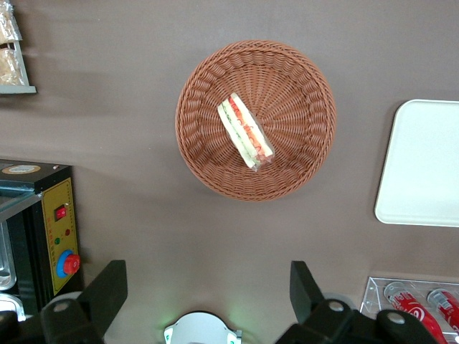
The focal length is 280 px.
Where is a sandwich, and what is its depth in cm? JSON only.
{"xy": [245, 130], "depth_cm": 47.6}
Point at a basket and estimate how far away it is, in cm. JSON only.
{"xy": [201, 86], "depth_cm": 51.5}
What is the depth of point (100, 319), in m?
0.117
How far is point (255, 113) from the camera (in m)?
0.534
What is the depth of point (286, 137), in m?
0.555
